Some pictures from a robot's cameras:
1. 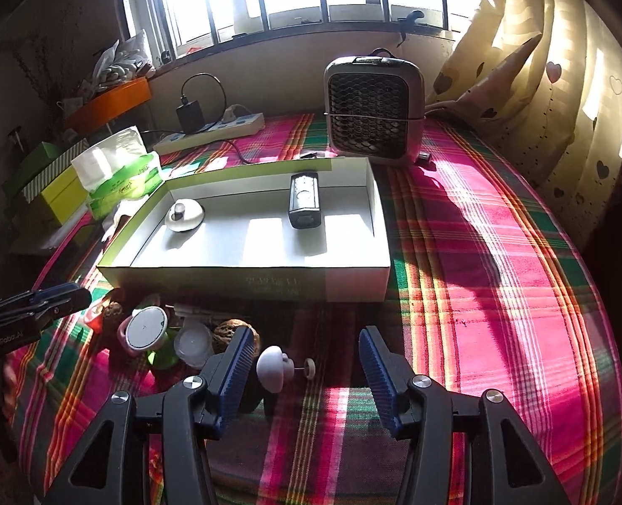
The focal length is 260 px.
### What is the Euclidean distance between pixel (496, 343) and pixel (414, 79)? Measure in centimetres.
Approx. 25.0 cm.

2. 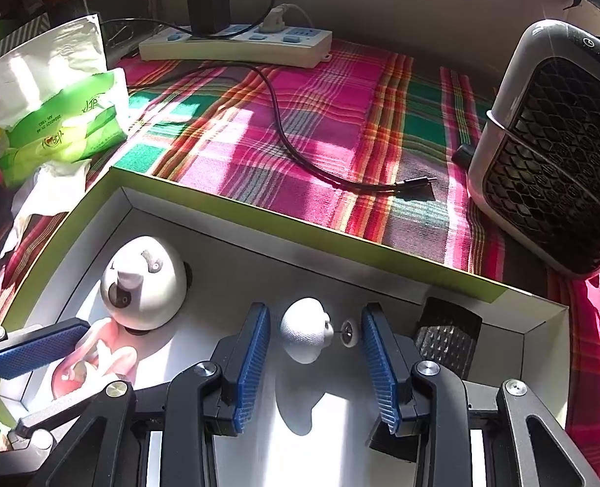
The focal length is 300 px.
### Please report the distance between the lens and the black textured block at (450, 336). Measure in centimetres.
Approx. 10.4 cm.

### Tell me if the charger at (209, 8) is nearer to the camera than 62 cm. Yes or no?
Yes.

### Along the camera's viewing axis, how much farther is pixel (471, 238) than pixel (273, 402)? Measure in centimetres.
Approx. 4.5 cm.

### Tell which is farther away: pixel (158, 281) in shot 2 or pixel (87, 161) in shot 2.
Pixel (87, 161) in shot 2.

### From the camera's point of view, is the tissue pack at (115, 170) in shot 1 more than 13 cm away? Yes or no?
Yes.

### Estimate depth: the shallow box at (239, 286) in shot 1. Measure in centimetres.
Approx. 16.3 cm.

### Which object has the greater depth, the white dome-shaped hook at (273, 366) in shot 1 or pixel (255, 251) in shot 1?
Pixel (255, 251) in shot 1.

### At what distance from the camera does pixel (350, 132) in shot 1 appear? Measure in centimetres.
Approx. 28.0 cm.

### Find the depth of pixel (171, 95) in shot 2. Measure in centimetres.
Approx. 25.0 cm.

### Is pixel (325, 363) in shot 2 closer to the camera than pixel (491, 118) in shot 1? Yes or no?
Yes.

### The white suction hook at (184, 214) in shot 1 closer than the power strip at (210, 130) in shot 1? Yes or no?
Yes.

